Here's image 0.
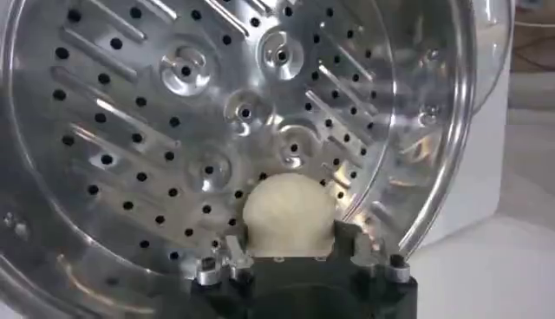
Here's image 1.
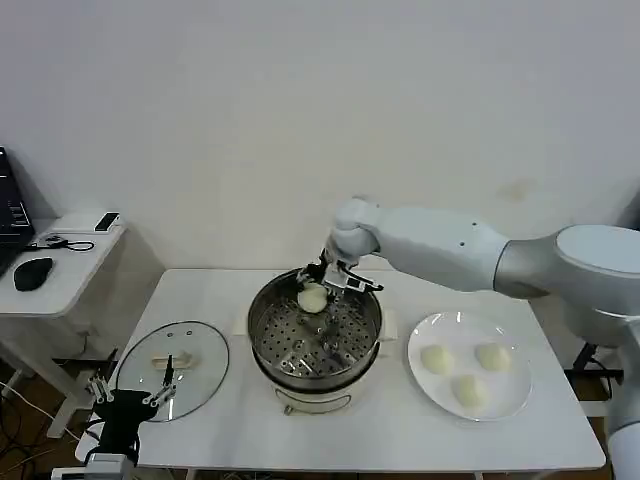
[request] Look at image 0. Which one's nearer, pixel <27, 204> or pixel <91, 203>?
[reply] pixel <27, 204>
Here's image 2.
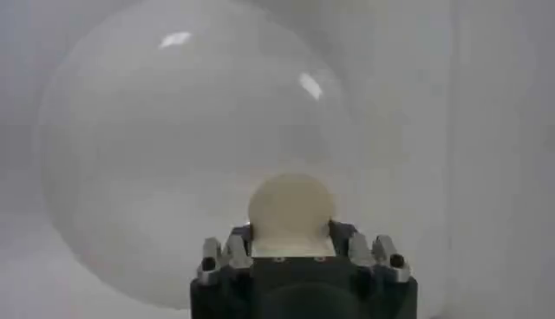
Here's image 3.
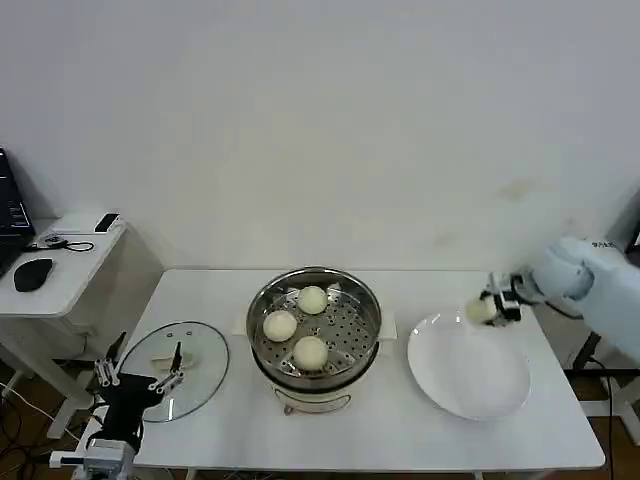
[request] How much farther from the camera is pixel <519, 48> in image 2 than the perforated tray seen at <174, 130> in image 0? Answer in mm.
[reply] 105 millimetres
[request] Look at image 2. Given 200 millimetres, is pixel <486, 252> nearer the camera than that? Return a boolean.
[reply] false
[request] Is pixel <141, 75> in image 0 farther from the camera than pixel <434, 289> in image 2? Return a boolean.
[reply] false
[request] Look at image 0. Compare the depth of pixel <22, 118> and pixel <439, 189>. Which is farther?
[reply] pixel <439, 189>
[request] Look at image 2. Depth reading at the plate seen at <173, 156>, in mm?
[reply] approx. 297 millimetres
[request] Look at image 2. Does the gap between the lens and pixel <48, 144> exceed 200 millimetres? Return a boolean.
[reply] true
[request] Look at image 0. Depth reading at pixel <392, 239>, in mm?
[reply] approx. 234 millimetres
